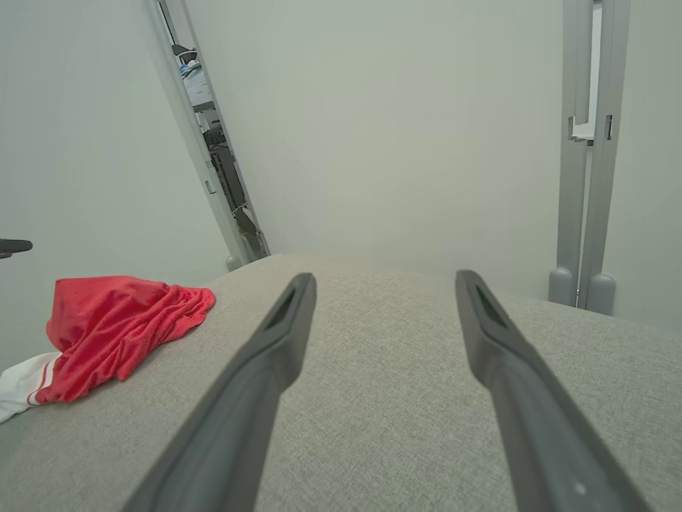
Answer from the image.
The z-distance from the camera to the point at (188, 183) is 944 mm.
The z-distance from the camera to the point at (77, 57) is 748 mm.
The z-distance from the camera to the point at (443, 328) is 337 mm.
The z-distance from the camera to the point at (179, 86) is 927 mm.
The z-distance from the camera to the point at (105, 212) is 835 mm.
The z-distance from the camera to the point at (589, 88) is 477 mm.
